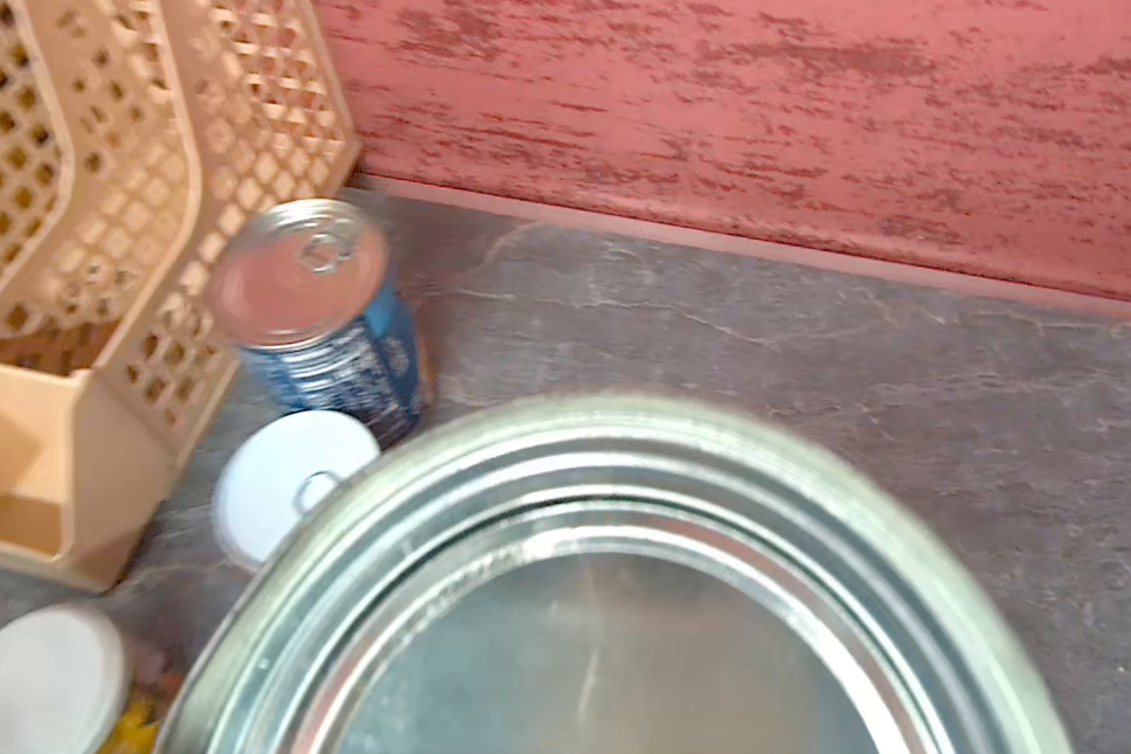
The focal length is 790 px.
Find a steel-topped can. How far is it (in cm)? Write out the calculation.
Pixel: (313, 319)
Endpoints: (257, 379), (394, 279)
Size in the image = √((394 − 257)² + (379 − 279)²) = 170 px
Physical size ≈ 7.5 cm
Depth = focal length × physical size / size in the image = 790 × 7.5 / 170 = 34.9 cm
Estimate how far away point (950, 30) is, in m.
0.40
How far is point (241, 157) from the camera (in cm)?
45.6
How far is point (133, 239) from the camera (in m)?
0.48
